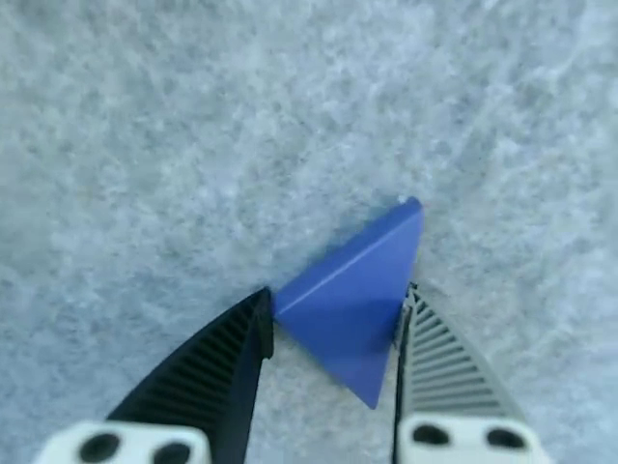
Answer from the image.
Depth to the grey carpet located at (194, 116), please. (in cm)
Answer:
Around 9.0 cm
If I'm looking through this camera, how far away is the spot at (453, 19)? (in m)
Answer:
Around 0.086 m
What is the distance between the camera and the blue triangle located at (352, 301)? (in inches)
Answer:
Around 4.2 in
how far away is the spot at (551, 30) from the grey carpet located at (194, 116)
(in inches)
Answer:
Around 3.0 in
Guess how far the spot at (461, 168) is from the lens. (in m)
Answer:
Around 0.103 m
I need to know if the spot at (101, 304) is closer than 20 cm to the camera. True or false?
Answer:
True
